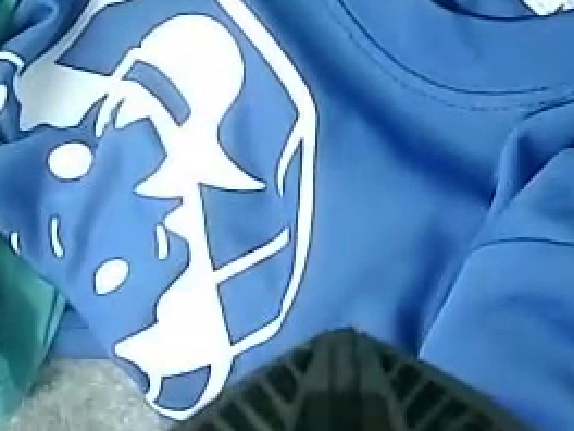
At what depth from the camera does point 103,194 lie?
27.8 cm

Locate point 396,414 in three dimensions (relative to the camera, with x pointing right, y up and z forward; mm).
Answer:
(12, -23, 112)

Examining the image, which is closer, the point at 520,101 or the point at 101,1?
the point at 520,101

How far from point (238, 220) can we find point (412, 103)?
57 mm

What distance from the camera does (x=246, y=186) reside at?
267mm

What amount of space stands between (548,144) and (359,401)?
5.62 inches

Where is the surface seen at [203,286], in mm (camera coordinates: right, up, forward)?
(-22, -19, 265)

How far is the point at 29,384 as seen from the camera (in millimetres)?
310

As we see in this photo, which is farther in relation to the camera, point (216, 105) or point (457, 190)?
point (216, 105)

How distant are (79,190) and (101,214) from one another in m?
0.010

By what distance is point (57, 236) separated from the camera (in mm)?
283

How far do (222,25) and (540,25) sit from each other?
0.088 meters

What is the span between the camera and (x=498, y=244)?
0.235 meters

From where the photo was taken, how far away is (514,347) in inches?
9.44

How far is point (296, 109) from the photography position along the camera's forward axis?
10.08 inches

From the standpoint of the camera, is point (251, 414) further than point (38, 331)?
No

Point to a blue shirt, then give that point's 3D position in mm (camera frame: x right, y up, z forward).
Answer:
[442,103], at (42, 30, 263)

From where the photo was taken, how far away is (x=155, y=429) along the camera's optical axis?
0.991 ft
